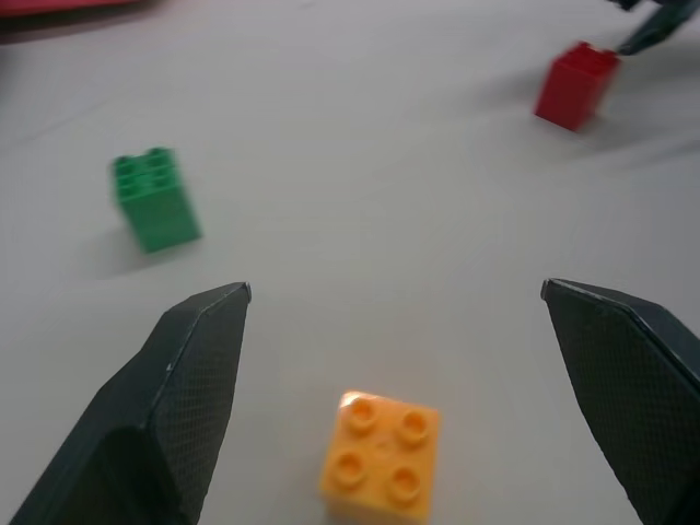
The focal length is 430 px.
<question>Where should a highlight box go to cover the green cube seen at (149, 188), left or right?</question>
<answer>left</answer>
<question>From the viewpoint of someone standing in front of the camera but facing toward the lens, on which side, right or left, does the green cube seen at (149, 188) sit relative to the red cube seen at (582, 73)?</question>
<answer>right</answer>
<question>After a quarter turn clockwise of the image, which of the green cube seen at (149, 188) or the red cube seen at (582, 73) lies closer to the left edge?</question>
<answer>the green cube</answer>
<question>If the orange-yellow cube seen at (380, 459) were in the middle of the frame, which direction, left or right, would the camera turn to put the red cube seen at (582, 73) there instead?</question>
<answer>right</answer>
